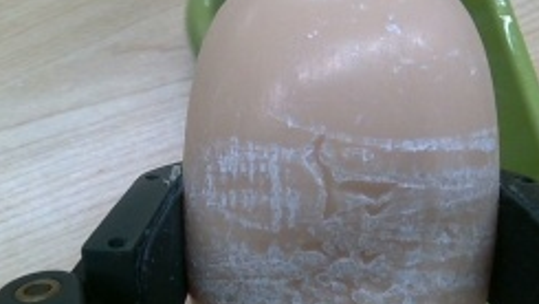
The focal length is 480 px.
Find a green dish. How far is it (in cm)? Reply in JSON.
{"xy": [535, 161], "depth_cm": 14.6}
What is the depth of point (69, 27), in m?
0.161
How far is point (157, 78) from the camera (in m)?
0.163
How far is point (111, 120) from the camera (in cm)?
16.1
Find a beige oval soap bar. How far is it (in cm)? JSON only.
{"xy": [339, 155], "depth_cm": 6.7}
